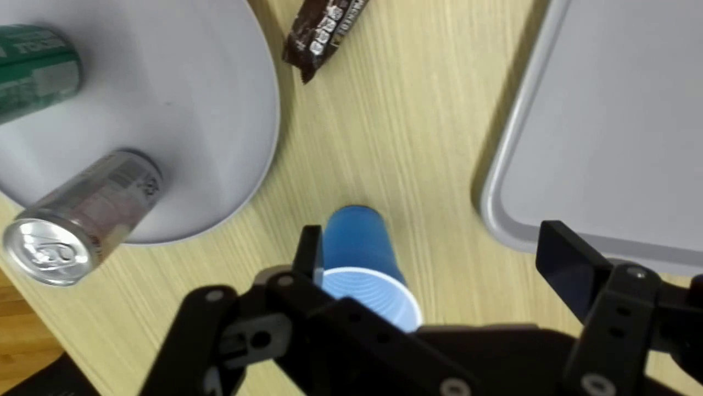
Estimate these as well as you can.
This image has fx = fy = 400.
Can you tell how far point (x=589, y=37) is from the camera?
Answer: ~29.2 centimeters
What distance is point (x=83, y=60) from the camera at?
Answer: ~30.0 centimeters
What is the true 3D distance from the tray at (x=620, y=138) to the blue cup at (x=356, y=241)?
Answer: ~23.2 centimeters
Quick one: how much further out is the plate at (x=220, y=126) than the bar at (x=324, y=35)?
Answer: ~5.5 centimeters
How far is point (x=529, y=241) from me, looking through this camera?
Answer: ~35.5 centimeters
Length of the straight line joining the bar at (x=324, y=35) and point (x=72, y=104)?
Answer: ~21.0 centimeters
How far are point (x=529, y=241) and the silver can at (x=107, y=192) from each other?
Answer: ~33.8 centimeters
